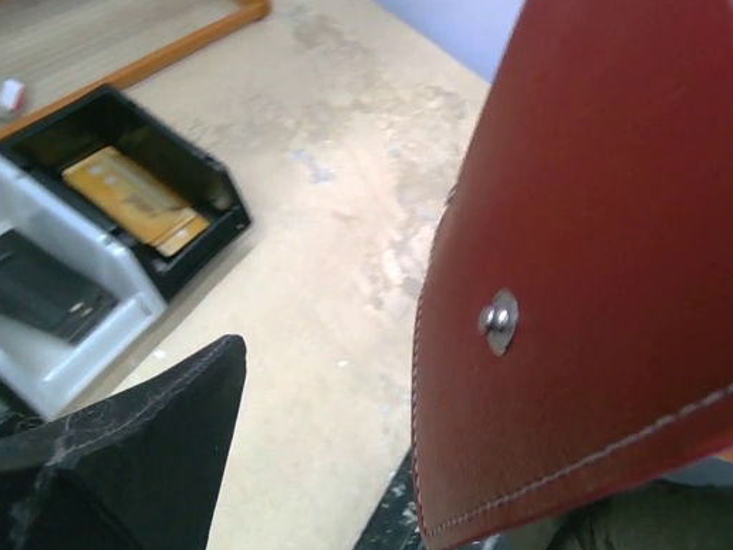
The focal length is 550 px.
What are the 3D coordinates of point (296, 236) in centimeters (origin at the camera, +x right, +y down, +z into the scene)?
(-7.4, -4.1, 59.4)

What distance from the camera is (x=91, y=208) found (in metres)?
0.452

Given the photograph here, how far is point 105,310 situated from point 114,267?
2.12 inches

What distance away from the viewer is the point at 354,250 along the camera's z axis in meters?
0.608

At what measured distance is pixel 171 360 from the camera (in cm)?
49.2

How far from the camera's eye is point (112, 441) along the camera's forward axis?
8.1cm

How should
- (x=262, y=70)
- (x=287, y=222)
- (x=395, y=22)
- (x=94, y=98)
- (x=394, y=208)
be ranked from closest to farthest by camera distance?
(x=94, y=98) < (x=287, y=222) < (x=394, y=208) < (x=262, y=70) < (x=395, y=22)

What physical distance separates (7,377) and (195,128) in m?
0.334

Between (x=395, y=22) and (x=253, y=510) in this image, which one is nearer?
(x=253, y=510)

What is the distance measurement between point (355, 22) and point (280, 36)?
0.133 metres

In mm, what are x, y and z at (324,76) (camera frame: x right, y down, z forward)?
(-56, -265, 730)

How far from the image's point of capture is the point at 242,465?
18.47 inches

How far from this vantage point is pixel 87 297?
0.484 meters

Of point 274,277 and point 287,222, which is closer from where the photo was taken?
point 274,277

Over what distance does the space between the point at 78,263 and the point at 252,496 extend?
0.246 m

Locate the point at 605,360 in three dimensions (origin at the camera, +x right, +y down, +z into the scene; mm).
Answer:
(31, 11, 71)

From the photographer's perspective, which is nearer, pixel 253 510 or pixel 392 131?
pixel 253 510

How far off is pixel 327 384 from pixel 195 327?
5.19 inches

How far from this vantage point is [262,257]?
569 mm

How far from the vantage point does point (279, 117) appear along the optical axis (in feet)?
2.194

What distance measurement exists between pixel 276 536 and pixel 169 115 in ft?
1.463

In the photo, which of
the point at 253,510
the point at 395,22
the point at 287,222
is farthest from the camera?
the point at 395,22

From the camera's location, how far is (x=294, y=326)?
1.784 feet
